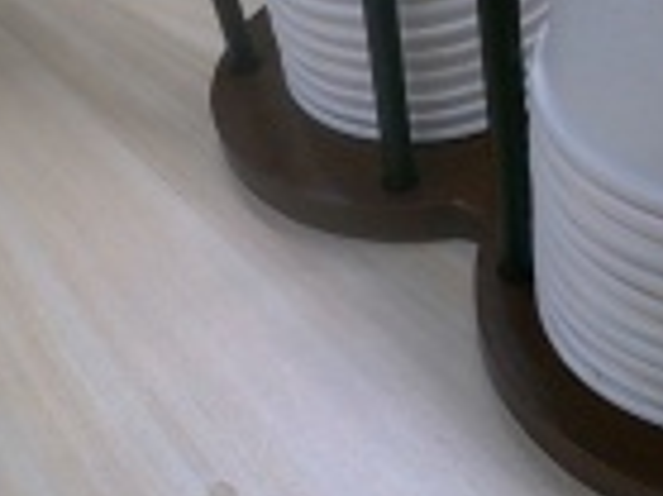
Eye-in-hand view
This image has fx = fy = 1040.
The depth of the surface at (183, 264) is 243 millimeters.
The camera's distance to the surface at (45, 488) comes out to 204 millimeters.
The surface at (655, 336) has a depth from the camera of 163 millimeters.
